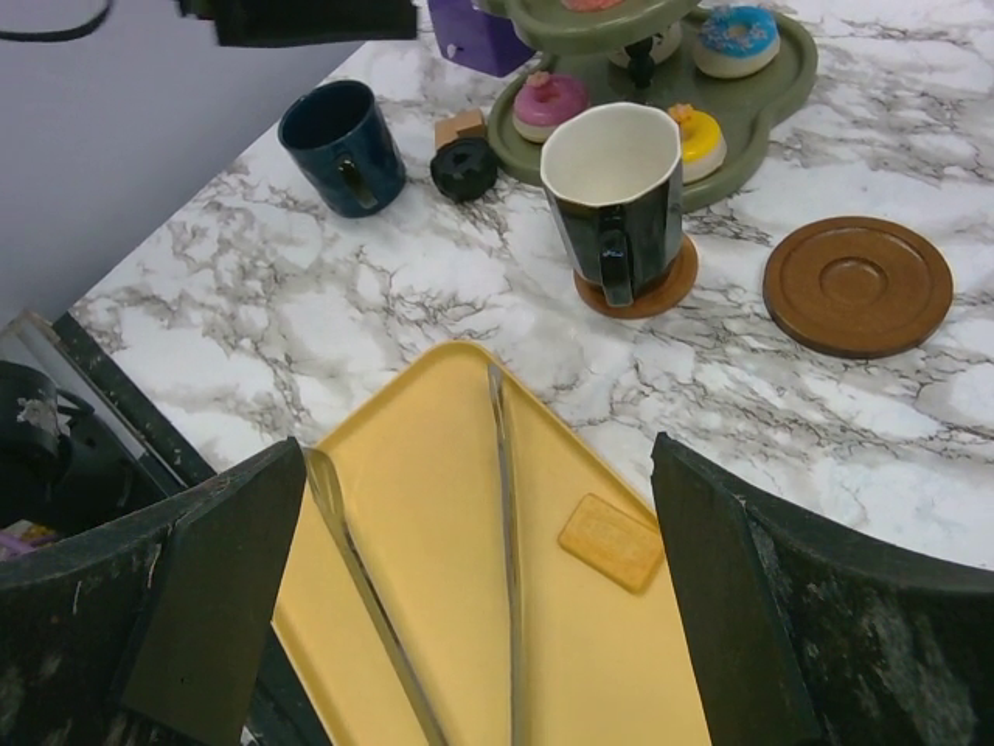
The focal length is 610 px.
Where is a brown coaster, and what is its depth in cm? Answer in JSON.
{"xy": [854, 286], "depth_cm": 39.6}
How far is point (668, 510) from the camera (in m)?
0.136
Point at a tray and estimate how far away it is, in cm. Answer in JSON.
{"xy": [609, 672], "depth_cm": 32.6}
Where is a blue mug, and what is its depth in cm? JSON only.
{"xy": [344, 171], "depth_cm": 50.7}
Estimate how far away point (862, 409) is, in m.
0.363
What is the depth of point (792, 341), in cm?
39.6
